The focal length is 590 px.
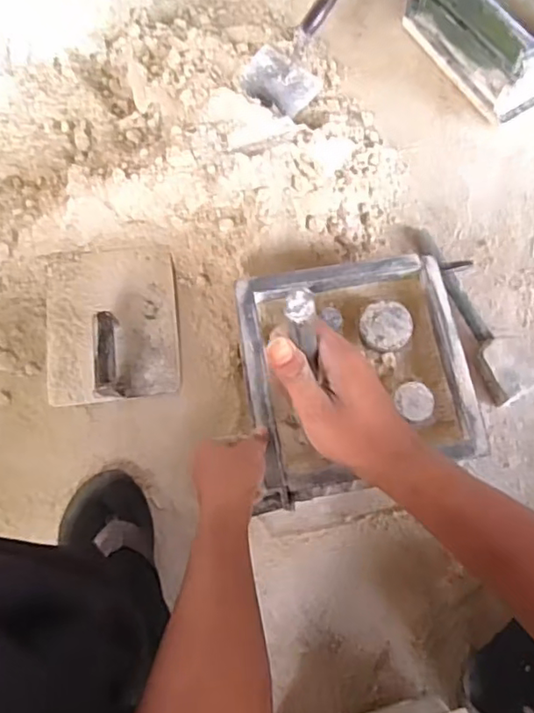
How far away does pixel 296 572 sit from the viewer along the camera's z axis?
69.6 centimetres

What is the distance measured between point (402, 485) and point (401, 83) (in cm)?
71.3

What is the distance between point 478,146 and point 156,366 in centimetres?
55.7

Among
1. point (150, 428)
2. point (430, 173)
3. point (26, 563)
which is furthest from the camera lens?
point (430, 173)

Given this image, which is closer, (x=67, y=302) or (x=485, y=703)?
(x=485, y=703)

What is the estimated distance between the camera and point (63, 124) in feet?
2.687

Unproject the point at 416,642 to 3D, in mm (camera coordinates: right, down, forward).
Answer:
(171, 324, 663)

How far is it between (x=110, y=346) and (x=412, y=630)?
1.591 feet

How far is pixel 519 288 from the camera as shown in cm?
78.8

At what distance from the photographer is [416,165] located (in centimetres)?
83.9

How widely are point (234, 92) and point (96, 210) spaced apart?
0.807 feet

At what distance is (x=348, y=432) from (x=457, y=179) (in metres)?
0.585

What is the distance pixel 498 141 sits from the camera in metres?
0.838

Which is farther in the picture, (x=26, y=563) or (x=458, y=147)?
(x=458, y=147)

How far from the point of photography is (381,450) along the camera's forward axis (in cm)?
38.1

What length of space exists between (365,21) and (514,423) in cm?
66.0

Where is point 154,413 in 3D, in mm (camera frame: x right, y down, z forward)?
(-141, 72, 759)

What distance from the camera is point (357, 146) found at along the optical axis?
0.830 meters

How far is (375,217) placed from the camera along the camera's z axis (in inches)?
31.97

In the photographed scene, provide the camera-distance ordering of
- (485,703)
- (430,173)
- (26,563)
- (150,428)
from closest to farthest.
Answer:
(26,563)
(485,703)
(150,428)
(430,173)

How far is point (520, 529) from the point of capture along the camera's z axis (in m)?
0.349

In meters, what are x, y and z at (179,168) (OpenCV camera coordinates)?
(-0.111, -0.239, 0.754)

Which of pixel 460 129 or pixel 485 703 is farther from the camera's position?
pixel 460 129
